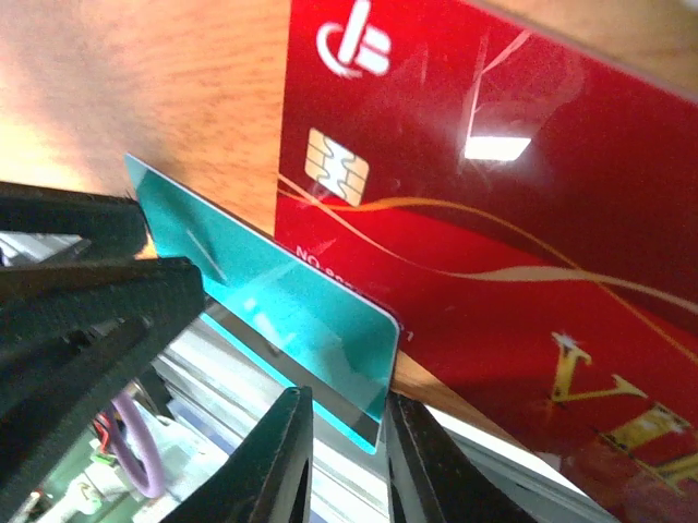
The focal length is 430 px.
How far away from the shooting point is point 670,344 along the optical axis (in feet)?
0.146

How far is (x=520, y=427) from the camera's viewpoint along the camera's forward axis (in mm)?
67

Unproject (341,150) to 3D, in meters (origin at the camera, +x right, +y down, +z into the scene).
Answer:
(-0.001, -0.015, 0.061)

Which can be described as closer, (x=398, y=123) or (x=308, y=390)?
(x=398, y=123)

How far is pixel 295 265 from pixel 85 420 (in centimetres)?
5.6

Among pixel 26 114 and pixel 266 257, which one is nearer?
pixel 266 257

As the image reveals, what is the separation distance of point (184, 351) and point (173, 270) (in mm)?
92

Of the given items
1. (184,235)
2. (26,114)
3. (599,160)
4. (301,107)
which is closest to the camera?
(599,160)

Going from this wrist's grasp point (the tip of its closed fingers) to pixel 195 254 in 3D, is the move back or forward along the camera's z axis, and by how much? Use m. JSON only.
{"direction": "forward", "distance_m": 0.019}

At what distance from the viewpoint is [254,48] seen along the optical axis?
0.200 feet

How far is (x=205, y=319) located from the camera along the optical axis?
0.453 ft

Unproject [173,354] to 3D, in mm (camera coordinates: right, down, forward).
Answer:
(-76, 43, 189)

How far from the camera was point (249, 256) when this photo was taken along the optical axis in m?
0.095

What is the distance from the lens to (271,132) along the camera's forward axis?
68 mm

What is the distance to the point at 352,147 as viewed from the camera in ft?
0.193

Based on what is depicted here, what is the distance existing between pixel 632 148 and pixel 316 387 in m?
0.088

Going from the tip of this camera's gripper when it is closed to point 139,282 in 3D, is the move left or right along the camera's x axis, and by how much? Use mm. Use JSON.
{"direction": "left", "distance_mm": 43}

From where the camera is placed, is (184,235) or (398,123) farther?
(184,235)

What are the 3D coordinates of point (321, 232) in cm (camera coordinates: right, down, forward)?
(-0.4, -0.4, 7.4)

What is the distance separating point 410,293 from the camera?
67 millimetres

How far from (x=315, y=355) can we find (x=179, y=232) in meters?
0.050

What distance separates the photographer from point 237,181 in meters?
0.083

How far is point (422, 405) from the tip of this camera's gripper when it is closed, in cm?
2.1

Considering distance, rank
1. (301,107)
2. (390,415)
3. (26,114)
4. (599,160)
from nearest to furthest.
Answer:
(599,160), (301,107), (390,415), (26,114)

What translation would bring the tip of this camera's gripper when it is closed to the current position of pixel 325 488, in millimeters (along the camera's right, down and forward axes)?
(-8, 45, 51)

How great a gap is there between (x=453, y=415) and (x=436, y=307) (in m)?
0.025

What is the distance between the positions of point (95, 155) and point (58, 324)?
0.219ft
